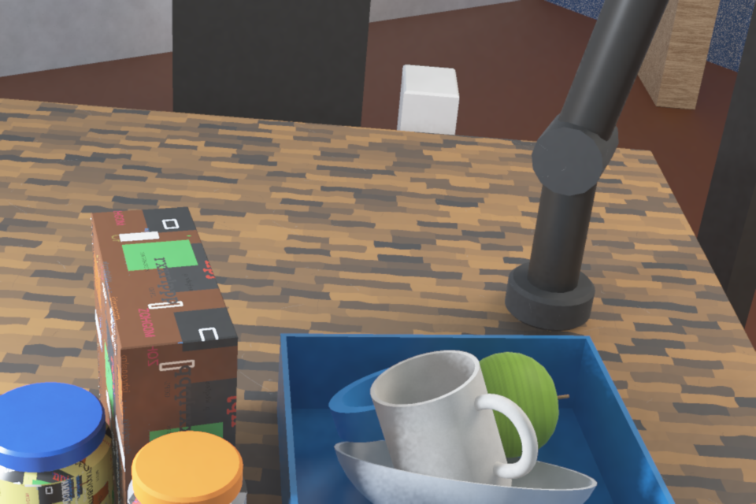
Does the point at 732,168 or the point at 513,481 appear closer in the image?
the point at 513,481

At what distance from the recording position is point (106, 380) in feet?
2.489

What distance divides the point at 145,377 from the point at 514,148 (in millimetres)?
917

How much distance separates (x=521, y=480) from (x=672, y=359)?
0.895ft

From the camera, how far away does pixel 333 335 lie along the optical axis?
2.948 ft

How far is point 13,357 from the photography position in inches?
37.99

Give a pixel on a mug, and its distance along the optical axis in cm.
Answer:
[448,420], 72.0 cm

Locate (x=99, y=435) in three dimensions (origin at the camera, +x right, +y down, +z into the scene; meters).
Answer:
(-0.174, 0.114, 0.690)

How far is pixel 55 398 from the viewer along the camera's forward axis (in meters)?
0.710

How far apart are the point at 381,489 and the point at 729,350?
488 millimetres

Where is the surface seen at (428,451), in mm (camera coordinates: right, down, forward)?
(33, 131, 727)

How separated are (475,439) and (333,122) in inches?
80.28

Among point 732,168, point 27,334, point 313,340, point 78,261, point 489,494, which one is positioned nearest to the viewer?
point 489,494

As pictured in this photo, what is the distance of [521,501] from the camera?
701mm

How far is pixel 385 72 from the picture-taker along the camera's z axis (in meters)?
3.881

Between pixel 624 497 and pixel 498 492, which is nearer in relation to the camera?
pixel 498 492

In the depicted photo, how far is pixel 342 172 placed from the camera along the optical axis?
4.473 feet

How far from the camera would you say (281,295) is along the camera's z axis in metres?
1.093
